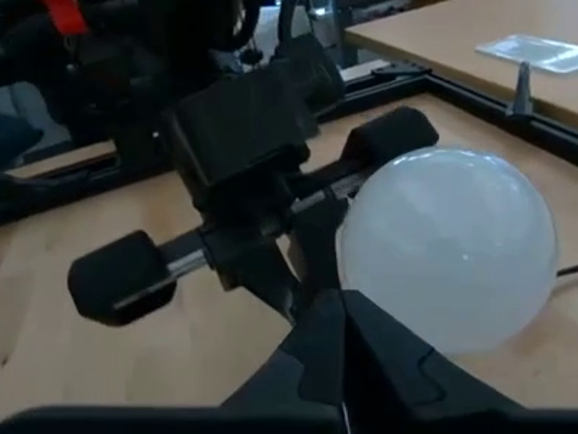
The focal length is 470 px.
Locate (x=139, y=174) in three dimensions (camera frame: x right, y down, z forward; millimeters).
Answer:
(-174, -50, 542)

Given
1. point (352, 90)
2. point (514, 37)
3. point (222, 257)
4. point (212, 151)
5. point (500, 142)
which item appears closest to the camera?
point (212, 151)

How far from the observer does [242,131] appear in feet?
0.59

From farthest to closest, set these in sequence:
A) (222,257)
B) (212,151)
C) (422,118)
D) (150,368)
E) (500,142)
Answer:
(500,142) → (150,368) → (422,118) → (222,257) → (212,151)

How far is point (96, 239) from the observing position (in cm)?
45.2

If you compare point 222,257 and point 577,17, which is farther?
point 577,17

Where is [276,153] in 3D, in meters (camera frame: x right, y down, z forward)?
(-0.005, -0.025, 0.186)

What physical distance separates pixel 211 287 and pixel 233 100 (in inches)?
8.10

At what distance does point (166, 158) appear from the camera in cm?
54.4

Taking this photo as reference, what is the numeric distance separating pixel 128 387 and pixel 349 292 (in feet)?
0.77

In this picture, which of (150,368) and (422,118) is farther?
(150,368)

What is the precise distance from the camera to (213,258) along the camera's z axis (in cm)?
21.7

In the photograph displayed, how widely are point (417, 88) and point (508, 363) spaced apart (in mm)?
428

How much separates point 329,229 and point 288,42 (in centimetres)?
8.7

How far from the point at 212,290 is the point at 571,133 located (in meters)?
0.34

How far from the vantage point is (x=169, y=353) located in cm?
30.6

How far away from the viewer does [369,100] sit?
0.59 meters

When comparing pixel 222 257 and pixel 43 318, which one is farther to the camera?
pixel 43 318

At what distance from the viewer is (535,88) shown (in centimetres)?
53.9

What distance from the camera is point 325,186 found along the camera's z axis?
234 millimetres

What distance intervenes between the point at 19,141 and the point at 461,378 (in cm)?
211.8

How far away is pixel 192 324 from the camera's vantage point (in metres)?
0.33

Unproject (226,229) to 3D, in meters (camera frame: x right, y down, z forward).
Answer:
(-0.029, 0.006, 0.220)
